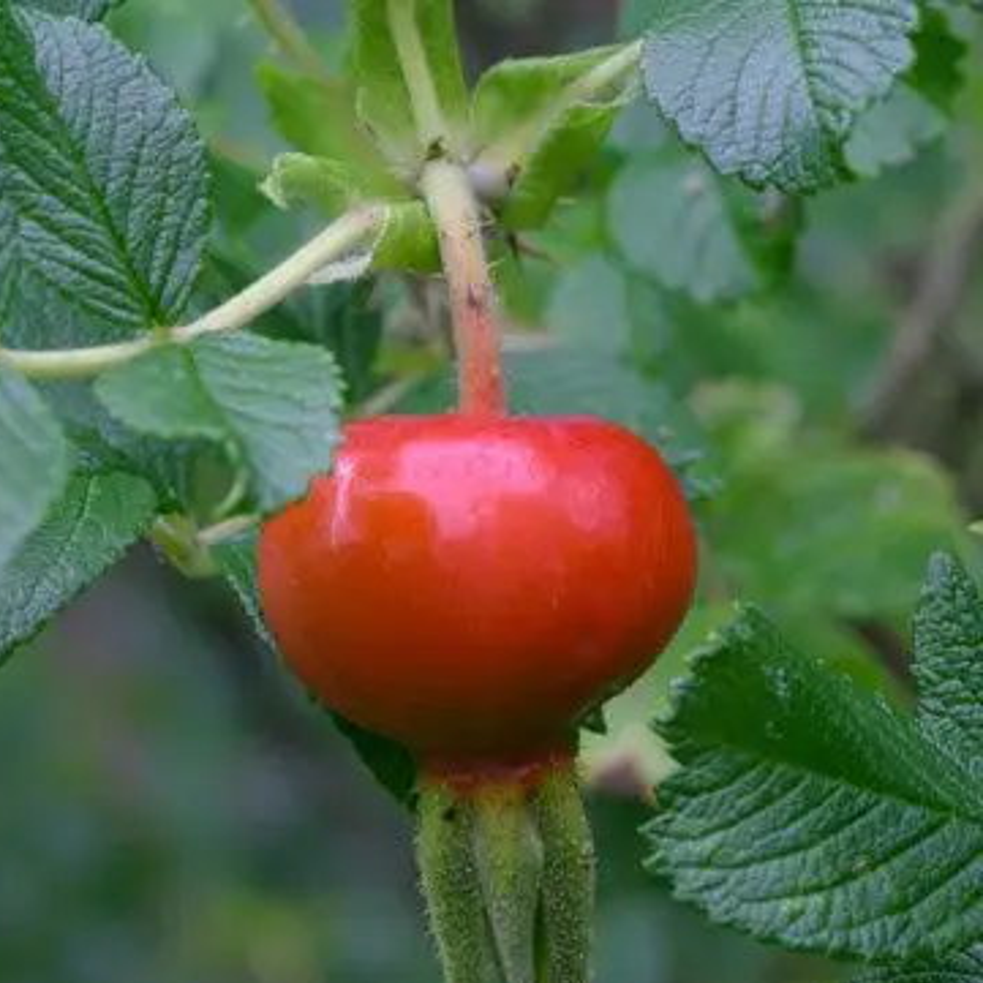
[INFO] depth at the fruit stem seen at column 466, row 287: 0.23 metres.
[INFO] camera range to the ripe red fruit seen at column 477, row 578: 0.22 metres.
